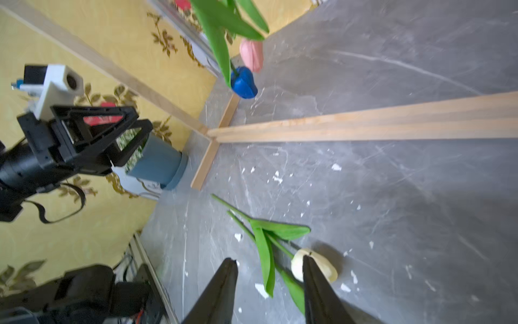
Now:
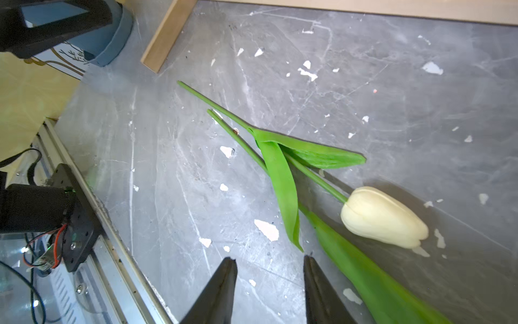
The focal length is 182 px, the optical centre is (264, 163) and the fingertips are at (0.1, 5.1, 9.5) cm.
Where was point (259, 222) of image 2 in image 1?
[257, 285]
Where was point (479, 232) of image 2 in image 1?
[373, 268]
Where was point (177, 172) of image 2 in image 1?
[210, 257]
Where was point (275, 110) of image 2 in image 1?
[262, 205]
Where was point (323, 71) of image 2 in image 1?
[285, 177]
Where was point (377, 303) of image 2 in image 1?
out of view
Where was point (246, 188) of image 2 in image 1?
[250, 261]
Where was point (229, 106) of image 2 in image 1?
[239, 206]
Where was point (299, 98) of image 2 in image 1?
[274, 195]
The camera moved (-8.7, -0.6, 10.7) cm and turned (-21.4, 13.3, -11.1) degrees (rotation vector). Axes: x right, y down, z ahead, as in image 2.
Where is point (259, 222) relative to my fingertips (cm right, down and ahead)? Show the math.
Match in image 1: (257, 285)
Lens distortion: small
Corrected for the turn = (257, 285) rotated by (21.4, -13.3, 11.1) degrees = (203, 200)
Parallax in x = 203 - 259 = -56 px
Pixels from centre = 203 - 264 = -61 px
Depth = (focal length · move right - pixels from centre · move ahead) / parallax = (182 · (-8.7) - (-61) · 10.7) / (-56) = (-1583.4 - (-652.7)) / (-56) = -930.7 / (-56) = 16.6 cm
Right of the camera ≈ -0.5 cm
Down from the camera ≈ 5.0 cm
Offset = (right, down, depth) - fingertips = (-0.5, 5.0, 16.6) - (0.1, 5.1, 9.5) = (-0.6, -0.1, 7.1) cm
Between the fingers? no
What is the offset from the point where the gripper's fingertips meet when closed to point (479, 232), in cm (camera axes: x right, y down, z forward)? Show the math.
Match in image 1: (373, 268)
Lens distortion: small
Corrected for the turn = (373, 268) rotated by (21.4, -13.3, 11.1) degrees = (301, 197)
Parallax in x = 301 - 479 = -178 px
Pixels from centre = 301 - 264 = 37 px
Depth = (focal length · move right - pixels from centre · move ahead) / parallax = (182 · (-8.7) - 37 · 10.7) / (-178) = (-1583.4 - 395.9) / (-178) = -1979.3 / (-178) = 11.1 cm
Right of the camera ≈ 13.1 cm
Down from the camera ≈ 4.0 cm
Offset = (right, down, depth) - fingertips = (13.1, 4.0, 11.1) - (0.1, 5.1, 9.5) = (13.0, -1.1, 1.6) cm
Between the fingers? no
